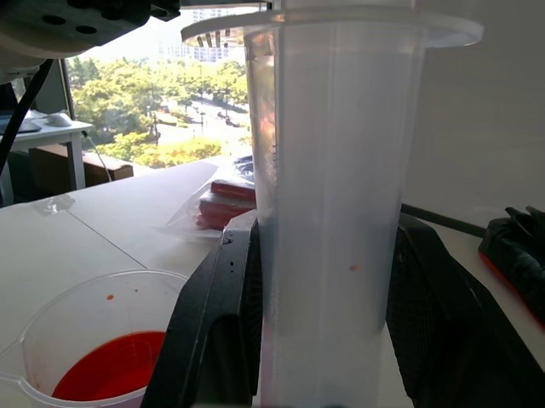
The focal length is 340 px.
Which lies at the greater depth: the spot at (298, 147) or the spot at (140, 250)? Return JSON.

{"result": "spot at (140, 250)"}

Tell me how far into the scene the spot at (270, 300) sits, measured from the camera. Answer in centimetres. Return JSON.

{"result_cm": 8.3}

Please report the distance between the lens and the spot at (364, 383). Answer in centimetres. Return JSON.

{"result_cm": 9.1}

How far is the spot at (298, 147) to the spot at (140, 250) (centimetres)? Return JSON.

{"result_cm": 43.9}

